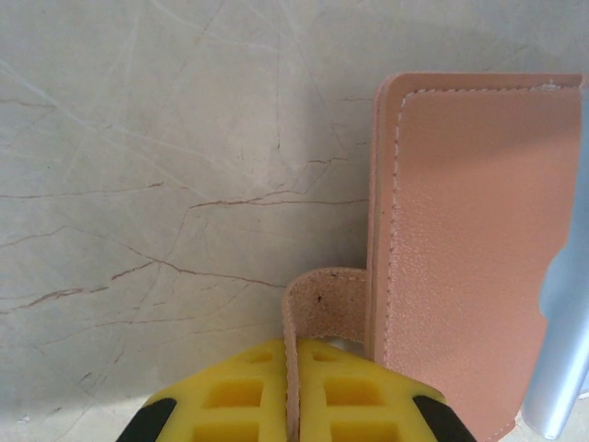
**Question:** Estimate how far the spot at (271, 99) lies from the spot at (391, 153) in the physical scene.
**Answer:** 3 cm.

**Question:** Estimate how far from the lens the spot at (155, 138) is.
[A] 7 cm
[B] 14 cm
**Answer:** [A] 7 cm

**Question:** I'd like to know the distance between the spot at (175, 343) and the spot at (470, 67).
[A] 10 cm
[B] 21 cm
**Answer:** [A] 10 cm

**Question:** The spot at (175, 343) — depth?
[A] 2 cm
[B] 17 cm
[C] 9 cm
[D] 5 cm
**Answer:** [C] 9 cm

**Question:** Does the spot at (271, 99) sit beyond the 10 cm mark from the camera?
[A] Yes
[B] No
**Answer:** [B] No

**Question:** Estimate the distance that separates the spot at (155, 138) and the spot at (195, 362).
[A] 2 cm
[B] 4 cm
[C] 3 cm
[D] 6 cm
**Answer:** [D] 6 cm

